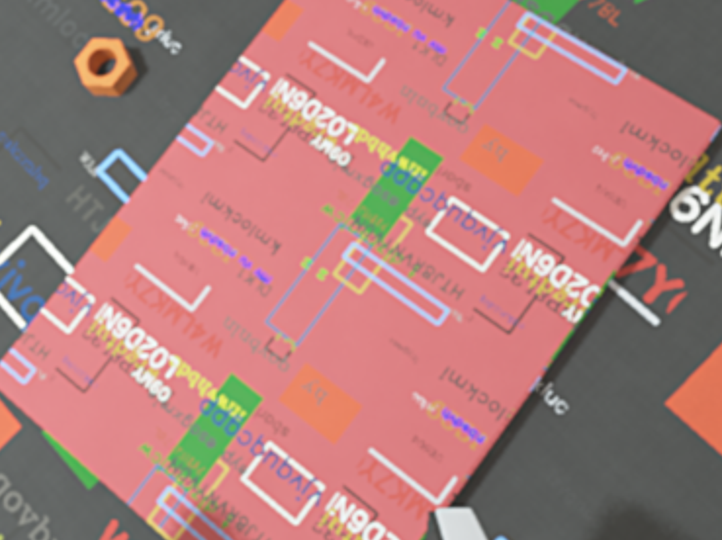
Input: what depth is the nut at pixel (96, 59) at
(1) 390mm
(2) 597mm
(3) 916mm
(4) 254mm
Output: 4
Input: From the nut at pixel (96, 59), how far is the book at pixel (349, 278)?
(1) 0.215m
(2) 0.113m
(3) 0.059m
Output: 2
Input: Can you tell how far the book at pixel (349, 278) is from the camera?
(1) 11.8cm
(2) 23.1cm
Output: 2
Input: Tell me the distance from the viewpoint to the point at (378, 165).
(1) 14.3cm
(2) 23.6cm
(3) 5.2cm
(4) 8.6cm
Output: 2
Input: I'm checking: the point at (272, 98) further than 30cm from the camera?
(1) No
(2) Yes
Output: 1
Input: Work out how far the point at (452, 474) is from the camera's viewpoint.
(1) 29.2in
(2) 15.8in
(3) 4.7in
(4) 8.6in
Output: 4
